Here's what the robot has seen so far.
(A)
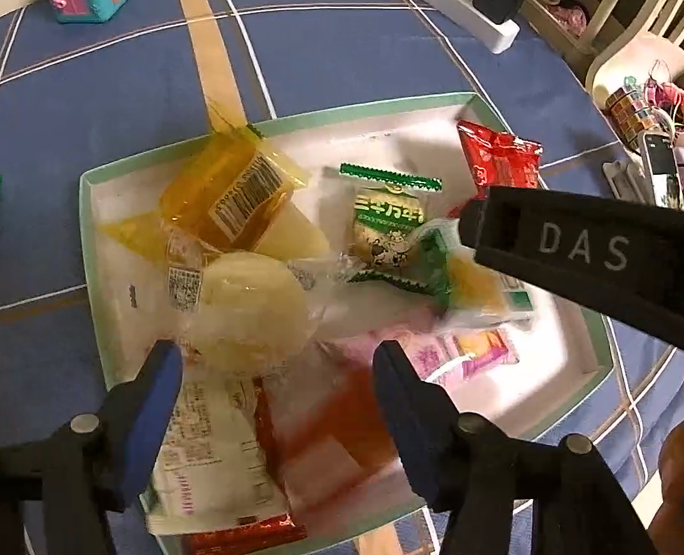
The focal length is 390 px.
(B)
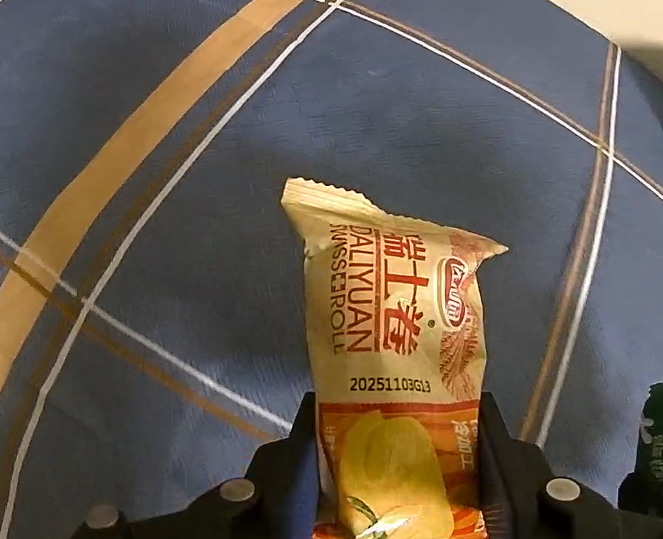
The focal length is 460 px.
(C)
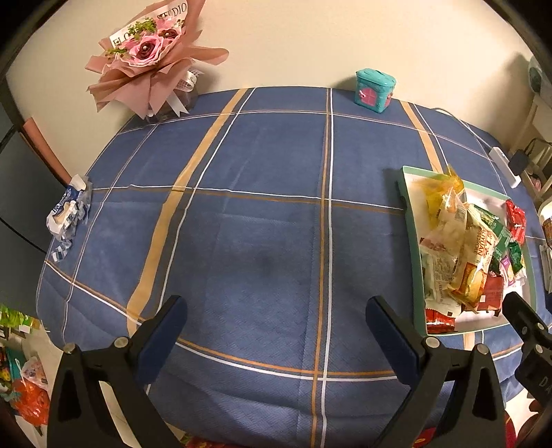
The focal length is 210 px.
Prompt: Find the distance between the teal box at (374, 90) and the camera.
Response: Somewhere near 32.7 cm.

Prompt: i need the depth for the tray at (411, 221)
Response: Its depth is about 22.3 cm.

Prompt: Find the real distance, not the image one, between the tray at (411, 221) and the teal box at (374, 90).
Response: About 30.7 cm apart.

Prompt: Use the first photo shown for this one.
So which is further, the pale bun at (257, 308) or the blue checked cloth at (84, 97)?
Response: the blue checked cloth

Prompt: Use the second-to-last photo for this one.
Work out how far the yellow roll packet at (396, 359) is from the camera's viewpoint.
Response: I'd estimate 9.8 cm.

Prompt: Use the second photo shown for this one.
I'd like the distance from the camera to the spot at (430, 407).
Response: The camera is 9.6 cm from the spot at (430, 407).

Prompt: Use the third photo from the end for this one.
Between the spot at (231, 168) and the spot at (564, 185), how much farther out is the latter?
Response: 11.7 cm behind.

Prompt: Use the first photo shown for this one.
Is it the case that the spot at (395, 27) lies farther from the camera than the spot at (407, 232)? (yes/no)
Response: yes

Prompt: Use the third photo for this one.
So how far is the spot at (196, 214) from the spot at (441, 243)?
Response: Somewhere around 32.0 cm.

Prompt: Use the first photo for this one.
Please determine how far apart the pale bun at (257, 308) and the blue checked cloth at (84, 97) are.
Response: Close to 23.3 cm.

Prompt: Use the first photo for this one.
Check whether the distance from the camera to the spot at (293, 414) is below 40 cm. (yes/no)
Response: yes

